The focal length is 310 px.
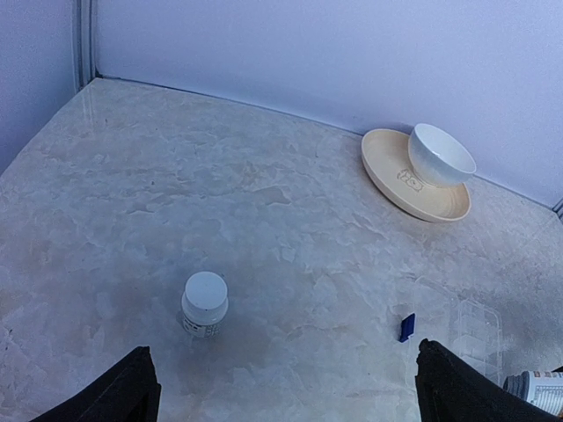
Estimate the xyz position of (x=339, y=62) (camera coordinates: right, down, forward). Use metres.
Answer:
(0.092, -0.238, 0.454)

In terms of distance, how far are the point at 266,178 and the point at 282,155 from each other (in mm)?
57

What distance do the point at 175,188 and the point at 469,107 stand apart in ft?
1.700

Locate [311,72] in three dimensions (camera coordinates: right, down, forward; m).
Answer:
(0.048, -0.225, 0.470)

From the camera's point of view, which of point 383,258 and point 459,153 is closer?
point 383,258

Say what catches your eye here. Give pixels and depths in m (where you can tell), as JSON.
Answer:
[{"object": "bottle", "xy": [538, 389]}, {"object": "white cap", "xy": [204, 303], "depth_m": 0.190}]

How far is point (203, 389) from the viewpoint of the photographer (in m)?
0.201

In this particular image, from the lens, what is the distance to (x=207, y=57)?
0.455m

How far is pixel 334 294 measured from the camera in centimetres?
29.1

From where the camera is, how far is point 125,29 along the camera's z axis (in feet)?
1.345

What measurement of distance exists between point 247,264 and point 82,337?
0.163 meters

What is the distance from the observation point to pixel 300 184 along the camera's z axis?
0.384 m

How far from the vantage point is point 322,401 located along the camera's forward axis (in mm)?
217

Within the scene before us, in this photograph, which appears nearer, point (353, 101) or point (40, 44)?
point (40, 44)

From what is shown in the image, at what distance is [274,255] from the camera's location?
0.303 m

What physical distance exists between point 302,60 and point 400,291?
369mm

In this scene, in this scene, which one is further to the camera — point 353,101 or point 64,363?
point 353,101

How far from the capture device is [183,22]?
409 millimetres
